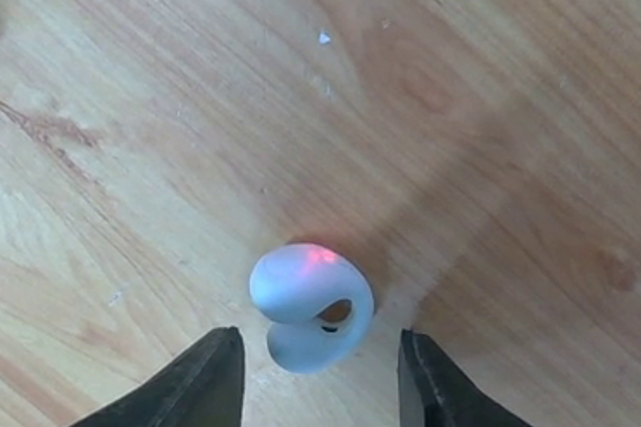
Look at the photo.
What's the minimum gripper opening that fits around the white hook-shaped earbud near [309, 288]?
2.1 cm
